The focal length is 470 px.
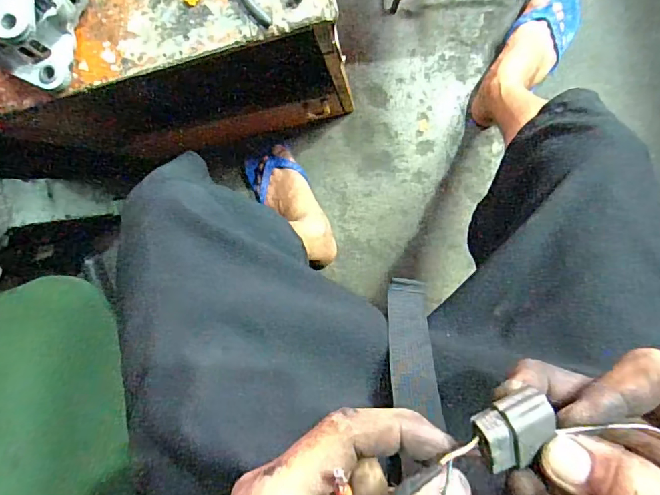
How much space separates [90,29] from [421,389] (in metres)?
0.459

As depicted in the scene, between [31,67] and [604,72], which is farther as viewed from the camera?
[604,72]

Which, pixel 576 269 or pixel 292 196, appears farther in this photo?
pixel 292 196

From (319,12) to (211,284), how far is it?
10.66 inches

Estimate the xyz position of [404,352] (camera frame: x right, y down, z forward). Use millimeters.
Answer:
(57, 79, 372)

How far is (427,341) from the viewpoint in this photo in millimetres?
379

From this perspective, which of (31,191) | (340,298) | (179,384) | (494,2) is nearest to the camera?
(179,384)

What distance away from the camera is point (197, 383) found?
0.354 metres

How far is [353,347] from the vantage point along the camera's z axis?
14.98 inches

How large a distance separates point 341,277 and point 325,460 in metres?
0.767

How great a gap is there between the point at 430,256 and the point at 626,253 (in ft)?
1.881

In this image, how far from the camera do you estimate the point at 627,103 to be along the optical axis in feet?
3.040

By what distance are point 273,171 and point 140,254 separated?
51.6 cm

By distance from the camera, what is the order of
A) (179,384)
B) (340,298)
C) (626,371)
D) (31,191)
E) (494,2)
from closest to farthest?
1. (626,371)
2. (179,384)
3. (340,298)
4. (31,191)
5. (494,2)

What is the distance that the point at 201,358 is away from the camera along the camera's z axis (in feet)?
1.188

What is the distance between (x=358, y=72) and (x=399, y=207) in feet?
0.934

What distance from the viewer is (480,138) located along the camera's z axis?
0.897m

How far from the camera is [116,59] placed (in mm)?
455

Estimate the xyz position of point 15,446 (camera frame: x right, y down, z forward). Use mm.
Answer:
(-488, 305, 741)

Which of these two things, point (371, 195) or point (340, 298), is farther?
point (371, 195)

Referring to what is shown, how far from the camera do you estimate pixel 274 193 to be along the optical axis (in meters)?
0.897

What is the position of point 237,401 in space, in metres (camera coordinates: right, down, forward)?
(-0.069, 0.112, 0.355)

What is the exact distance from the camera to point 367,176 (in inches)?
36.80
